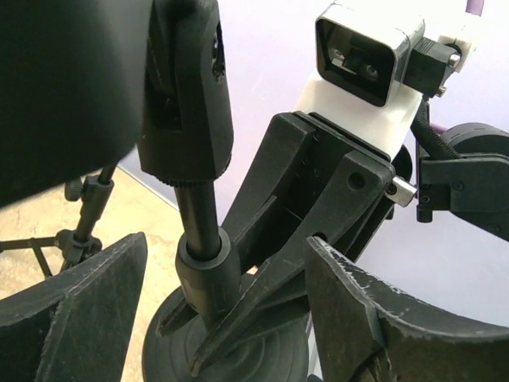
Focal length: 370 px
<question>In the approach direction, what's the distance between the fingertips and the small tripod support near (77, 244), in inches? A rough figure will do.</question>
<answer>4 in.</answer>
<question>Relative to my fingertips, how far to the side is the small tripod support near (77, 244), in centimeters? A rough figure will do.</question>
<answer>Left by 14 cm.</answer>
